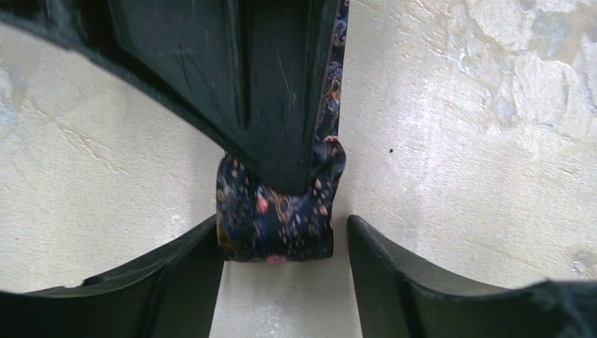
gap between jaw tips and the fabric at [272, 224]? -> Around 3.1cm
